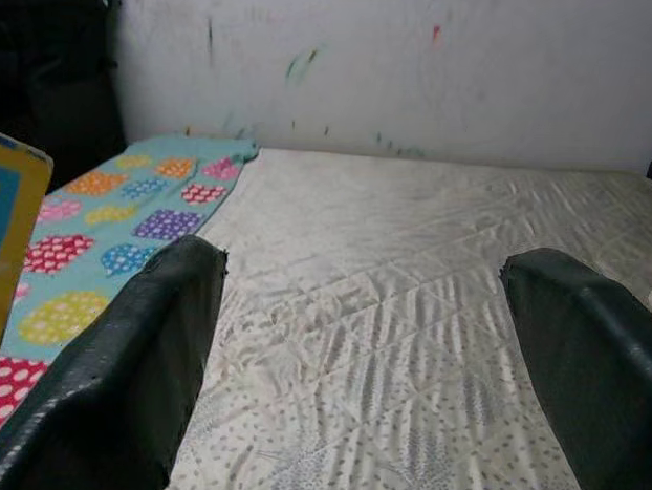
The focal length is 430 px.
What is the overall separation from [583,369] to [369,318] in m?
0.65

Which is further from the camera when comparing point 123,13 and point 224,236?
point 123,13

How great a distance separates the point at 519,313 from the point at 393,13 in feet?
4.39

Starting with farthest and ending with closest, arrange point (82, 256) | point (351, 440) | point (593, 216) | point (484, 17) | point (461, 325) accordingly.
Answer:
point (484, 17), point (593, 216), point (82, 256), point (461, 325), point (351, 440)

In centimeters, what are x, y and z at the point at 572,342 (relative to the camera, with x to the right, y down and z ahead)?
(4.4, 1.7, 7.5)

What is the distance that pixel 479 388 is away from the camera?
588 millimetres

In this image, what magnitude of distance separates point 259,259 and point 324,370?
1.065 ft

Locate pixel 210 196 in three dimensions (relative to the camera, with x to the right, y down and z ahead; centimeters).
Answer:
(-30.4, -12.6, 112.4)

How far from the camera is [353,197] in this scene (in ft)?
3.70

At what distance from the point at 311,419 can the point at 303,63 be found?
44.87 inches

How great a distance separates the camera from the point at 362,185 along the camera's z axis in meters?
1.20

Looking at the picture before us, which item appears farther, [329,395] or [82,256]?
[82,256]

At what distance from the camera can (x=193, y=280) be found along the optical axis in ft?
0.26

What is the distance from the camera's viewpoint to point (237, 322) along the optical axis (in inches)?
27.80

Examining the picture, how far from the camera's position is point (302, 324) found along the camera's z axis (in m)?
0.70

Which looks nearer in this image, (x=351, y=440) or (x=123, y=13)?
(x=351, y=440)

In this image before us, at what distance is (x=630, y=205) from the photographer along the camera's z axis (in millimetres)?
1091

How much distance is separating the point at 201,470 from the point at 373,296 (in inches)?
15.43

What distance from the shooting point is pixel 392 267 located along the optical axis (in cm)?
84.6

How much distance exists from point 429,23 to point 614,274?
0.84 metres

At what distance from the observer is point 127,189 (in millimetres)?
1150

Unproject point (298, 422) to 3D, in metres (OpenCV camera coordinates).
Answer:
(-0.035, 0.224, 0.541)

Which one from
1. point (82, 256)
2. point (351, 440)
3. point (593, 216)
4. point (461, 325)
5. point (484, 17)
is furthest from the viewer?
point (484, 17)
